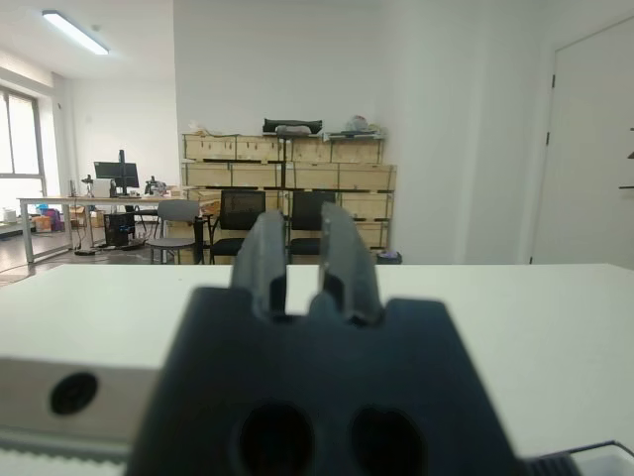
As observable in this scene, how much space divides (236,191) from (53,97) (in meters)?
3.711

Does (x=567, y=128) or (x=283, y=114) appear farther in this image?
(x=283, y=114)

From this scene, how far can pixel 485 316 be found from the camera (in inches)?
16.93

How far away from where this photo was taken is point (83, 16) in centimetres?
293.9

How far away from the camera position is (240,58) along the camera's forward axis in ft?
8.811

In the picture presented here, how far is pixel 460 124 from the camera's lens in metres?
2.392

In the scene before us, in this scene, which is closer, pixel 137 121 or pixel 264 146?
pixel 264 146

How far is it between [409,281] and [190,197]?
2.397 metres

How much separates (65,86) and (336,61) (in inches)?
156.24

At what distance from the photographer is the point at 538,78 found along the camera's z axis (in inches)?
88.94

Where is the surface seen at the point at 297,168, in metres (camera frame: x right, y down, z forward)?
(-0.019, -0.668, 2.742)

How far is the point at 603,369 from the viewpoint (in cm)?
29.8

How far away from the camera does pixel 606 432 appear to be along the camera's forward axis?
0.216 meters

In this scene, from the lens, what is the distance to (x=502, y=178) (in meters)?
2.396

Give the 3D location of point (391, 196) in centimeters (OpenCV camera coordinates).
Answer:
(86.9, -40.0, 275.8)

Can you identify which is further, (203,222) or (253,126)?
(253,126)

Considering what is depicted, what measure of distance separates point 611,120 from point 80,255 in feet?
15.287
